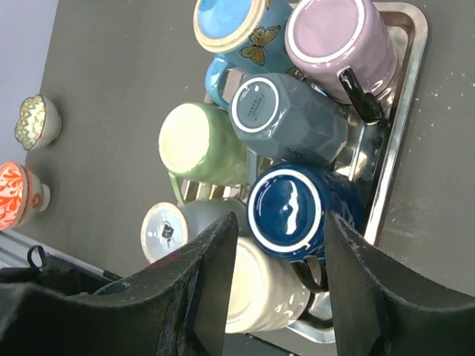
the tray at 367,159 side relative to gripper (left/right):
right
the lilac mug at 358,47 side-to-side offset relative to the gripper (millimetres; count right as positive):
61
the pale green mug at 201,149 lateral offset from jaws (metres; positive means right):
-0.082
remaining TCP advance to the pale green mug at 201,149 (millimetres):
161
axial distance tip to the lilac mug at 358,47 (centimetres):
18.4
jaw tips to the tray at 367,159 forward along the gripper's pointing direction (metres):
0.160
